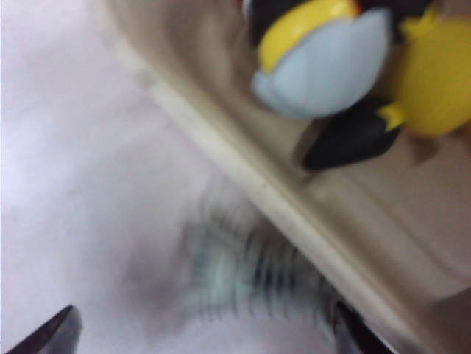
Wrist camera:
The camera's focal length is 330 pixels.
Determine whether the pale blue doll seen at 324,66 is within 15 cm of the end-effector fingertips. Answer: Yes
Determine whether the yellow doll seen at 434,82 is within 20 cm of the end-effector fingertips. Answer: Yes
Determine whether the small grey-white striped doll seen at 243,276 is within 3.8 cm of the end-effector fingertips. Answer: Yes
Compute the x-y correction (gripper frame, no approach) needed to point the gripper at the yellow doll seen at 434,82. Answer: 6.1 cm to the right, 5.6 cm up
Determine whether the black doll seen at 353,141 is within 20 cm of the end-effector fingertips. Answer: Yes
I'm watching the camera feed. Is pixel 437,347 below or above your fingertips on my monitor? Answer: Below
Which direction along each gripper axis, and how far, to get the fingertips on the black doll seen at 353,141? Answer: 4.4 cm to the right, 3.6 cm up, 3.3 cm forward
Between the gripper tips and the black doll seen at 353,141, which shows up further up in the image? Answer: The black doll seen at 353,141
